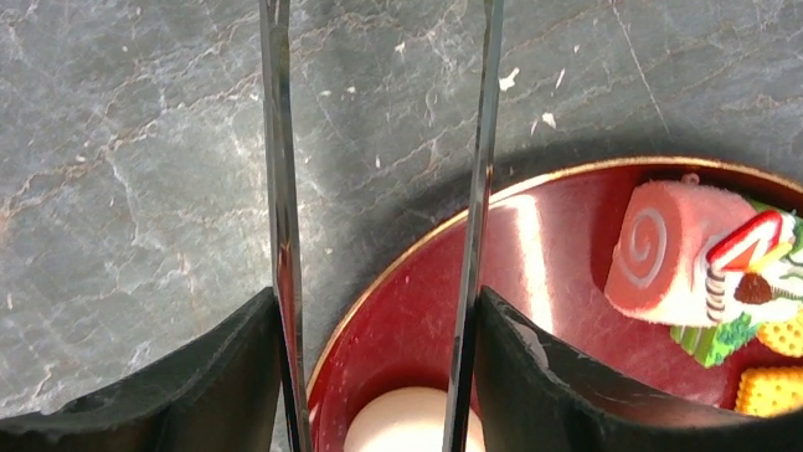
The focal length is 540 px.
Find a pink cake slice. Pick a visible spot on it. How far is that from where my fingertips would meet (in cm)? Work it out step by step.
Where the fingertips would meet: pixel (376, 299), depth ≈ 14.9 cm
Pink cake slice: pixel (683, 214), depth ≈ 19.9 cm
Forward = object depth - fingertip depth = 19.9 - 14.9 = 5.0 cm
Right of the fingertips ≈ 11.4 cm
Down from the fingertips ≈ -2.5 cm
Distance = √(forward² + right² + down²) = √(5.0² + 11.4² + (-2.5)²) = 12.7 cm
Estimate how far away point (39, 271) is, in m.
0.242
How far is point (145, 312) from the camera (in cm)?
24.9
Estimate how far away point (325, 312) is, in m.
0.251
